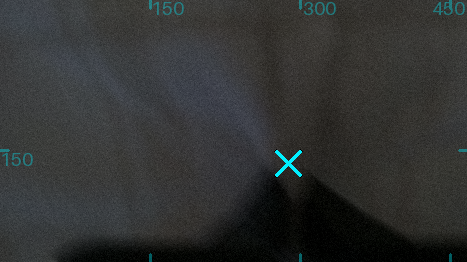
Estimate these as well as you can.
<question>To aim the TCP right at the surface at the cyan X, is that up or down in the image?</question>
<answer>up</answer>
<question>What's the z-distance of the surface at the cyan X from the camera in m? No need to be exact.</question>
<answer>0.10 m</answer>
